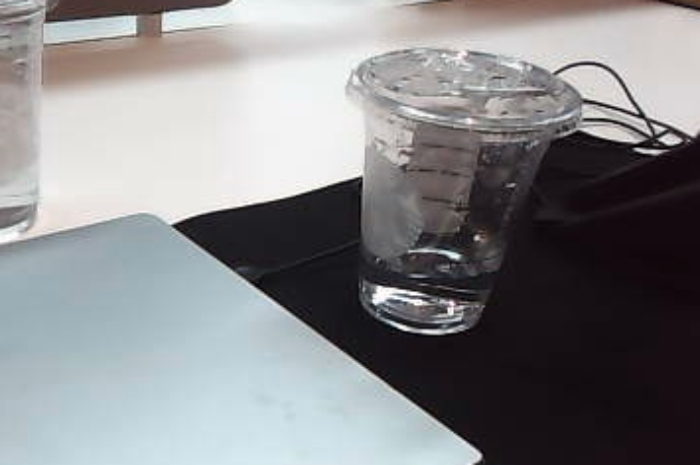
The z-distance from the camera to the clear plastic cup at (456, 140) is 35.6 centimeters.
